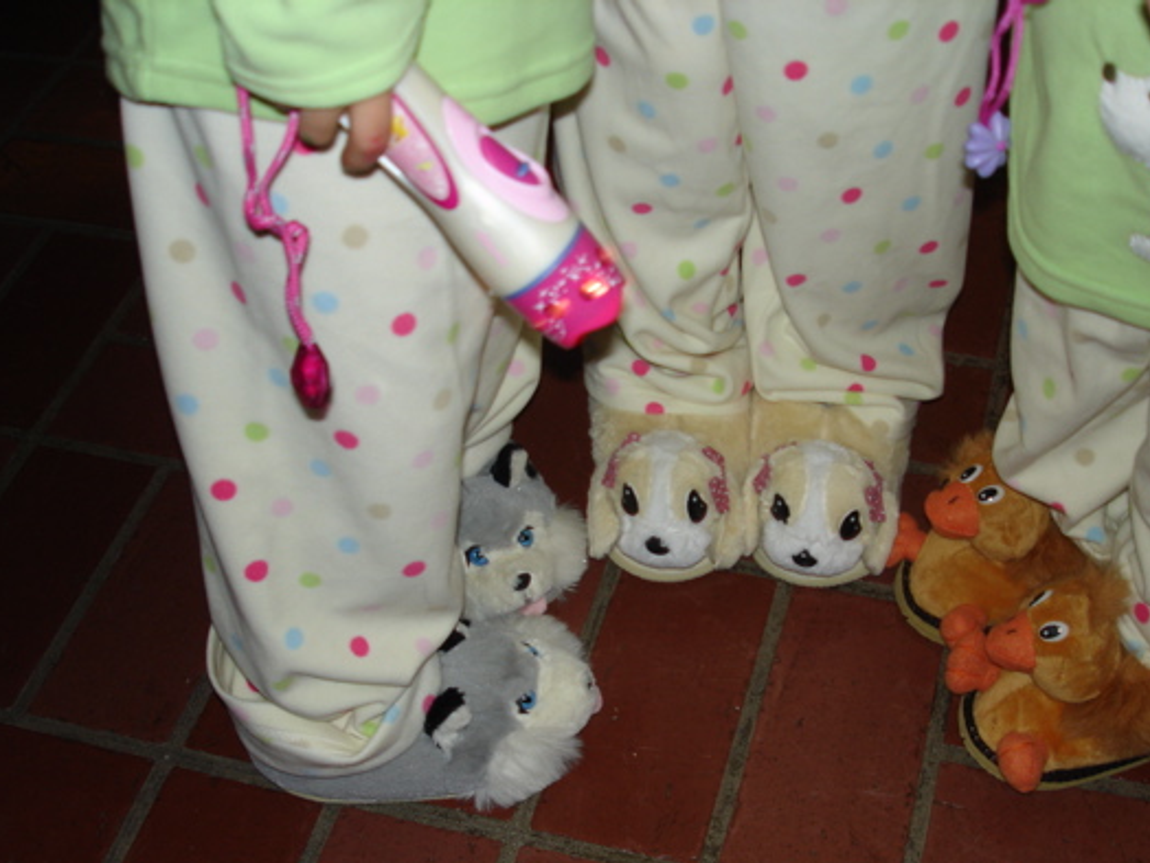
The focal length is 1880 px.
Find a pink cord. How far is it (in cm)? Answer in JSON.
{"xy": [292, 247], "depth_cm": 74.8}
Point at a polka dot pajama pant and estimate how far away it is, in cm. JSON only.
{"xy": [334, 473], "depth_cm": 84.8}
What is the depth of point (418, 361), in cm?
80.6
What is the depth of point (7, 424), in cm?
119.3
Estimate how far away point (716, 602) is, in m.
1.084
